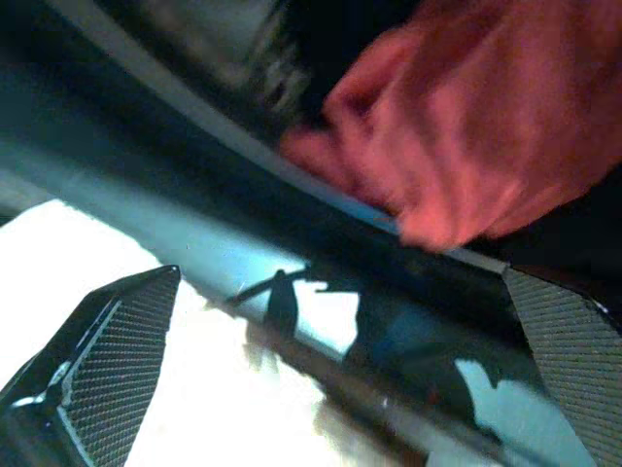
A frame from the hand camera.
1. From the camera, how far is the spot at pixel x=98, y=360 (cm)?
About 6.7 centimeters
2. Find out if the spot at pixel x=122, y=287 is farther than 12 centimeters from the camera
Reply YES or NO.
NO
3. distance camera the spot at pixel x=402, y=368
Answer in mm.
About 197 millimeters
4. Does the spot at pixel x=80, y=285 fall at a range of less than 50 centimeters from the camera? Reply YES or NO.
YES
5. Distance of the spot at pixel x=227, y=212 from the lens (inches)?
About 8.2 inches
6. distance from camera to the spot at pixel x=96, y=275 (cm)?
About 20.7 centimeters
